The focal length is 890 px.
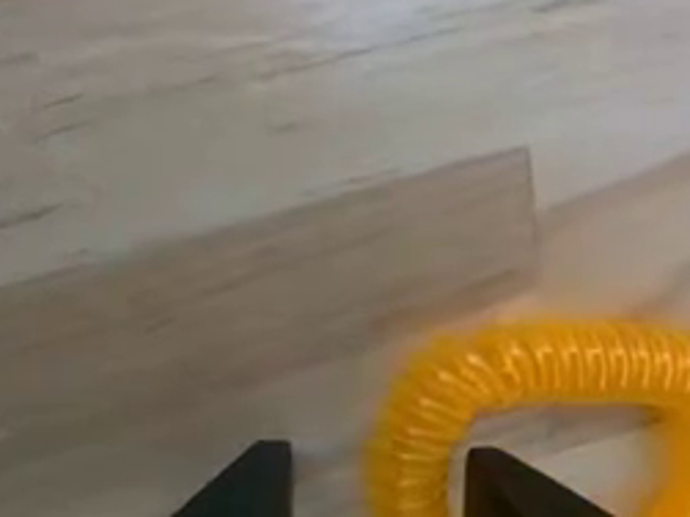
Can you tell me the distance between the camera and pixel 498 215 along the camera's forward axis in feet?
0.29

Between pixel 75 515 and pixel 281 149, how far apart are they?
0.146 ft

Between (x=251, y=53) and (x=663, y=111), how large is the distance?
39mm

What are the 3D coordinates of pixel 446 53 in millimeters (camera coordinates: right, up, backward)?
(9, 18, -80)

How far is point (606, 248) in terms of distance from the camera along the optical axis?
91mm

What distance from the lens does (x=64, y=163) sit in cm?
7.8

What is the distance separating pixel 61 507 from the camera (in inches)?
3.56

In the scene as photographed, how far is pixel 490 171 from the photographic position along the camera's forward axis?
0.09 meters

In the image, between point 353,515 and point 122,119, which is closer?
point 122,119

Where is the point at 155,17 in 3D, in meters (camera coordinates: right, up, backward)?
(-0.016, 0.020, -0.075)

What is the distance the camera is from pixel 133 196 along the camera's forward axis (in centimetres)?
8.0

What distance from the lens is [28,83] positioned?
0.07 m

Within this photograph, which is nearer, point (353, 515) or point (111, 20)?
point (111, 20)

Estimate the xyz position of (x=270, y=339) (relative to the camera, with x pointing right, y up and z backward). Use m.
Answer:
(-0.007, -0.008, -0.088)

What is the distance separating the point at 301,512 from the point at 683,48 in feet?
0.20

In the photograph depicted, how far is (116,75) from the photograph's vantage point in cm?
7.6

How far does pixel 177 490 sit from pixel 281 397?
0.02 metres

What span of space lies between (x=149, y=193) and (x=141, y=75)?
0.034 feet

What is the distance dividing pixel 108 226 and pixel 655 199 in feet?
0.17

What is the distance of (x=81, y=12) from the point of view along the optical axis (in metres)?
0.07
